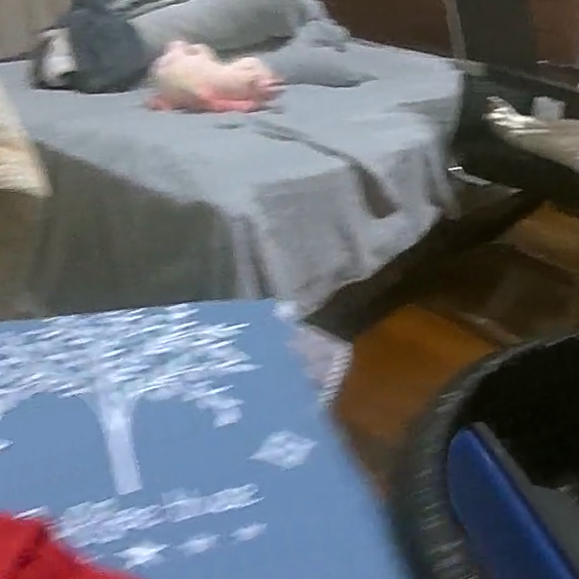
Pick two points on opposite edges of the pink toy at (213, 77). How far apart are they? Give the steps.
Actual span: about 30.2 cm
Edge pixels: (150, 74), (281, 82)
Apparent span = sqrt((281 - 150)^2 + (82 - 74)^2) = 131 px
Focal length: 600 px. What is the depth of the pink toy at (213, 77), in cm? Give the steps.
Distance from the camera = focal length * actual span / apparent span = 600 * 30.2 / 131 = 138.3 cm
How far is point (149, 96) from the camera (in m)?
1.51
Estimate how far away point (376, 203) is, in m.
1.18
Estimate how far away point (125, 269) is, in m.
1.11
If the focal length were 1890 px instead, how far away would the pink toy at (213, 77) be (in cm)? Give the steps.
Distance from the camera = focal length * actual span / apparent span = 1890 * 30.2 / 131 = 435.7 cm
